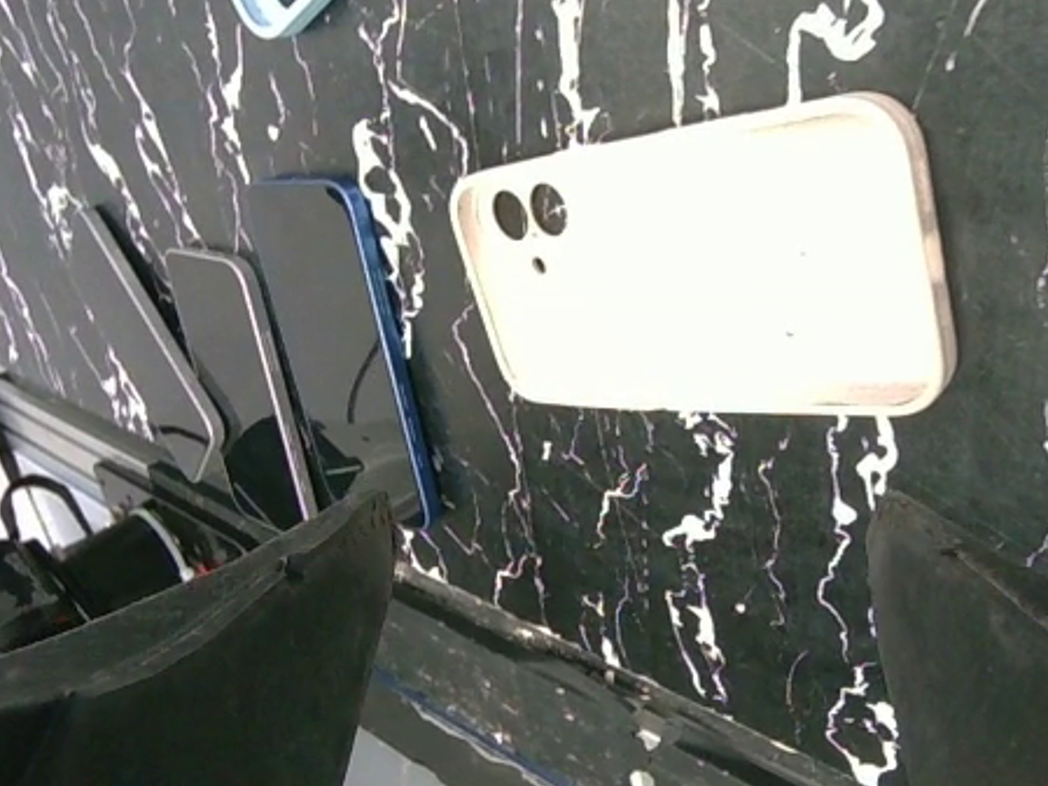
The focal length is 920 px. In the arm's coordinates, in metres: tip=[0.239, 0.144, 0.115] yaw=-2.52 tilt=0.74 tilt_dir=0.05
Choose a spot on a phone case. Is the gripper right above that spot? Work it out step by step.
Phone case: pixel (745, 262)
Where the gripper would land: (889, 315)
Error right in the picture ≈ -0.040 m
Error up in the picture ≈ 0.004 m
Picture right, in the arm's axes = (cos(yaw), sin(yaw)) = (cos(-2.52), sin(-2.52)) = (-0.813, -0.582)
Picture up, in the arm's axes = (-sin(yaw), cos(yaw)) = (0.582, -0.813)
Move = error right * picture right + error up * picture up = -0.040 * (-0.813, -0.582) + 0.004 * (0.582, -0.813) = (0.035, 0.020) m
Goal = tip + move = (0.239, 0.144) + (0.035, 0.020) = (0.274, 0.164) m
Length of the move = sqrt(0.035^2 + 0.020^2) = 0.040 m
Lined up (within 0.02 m)? 0.040 >= 0.02, so no
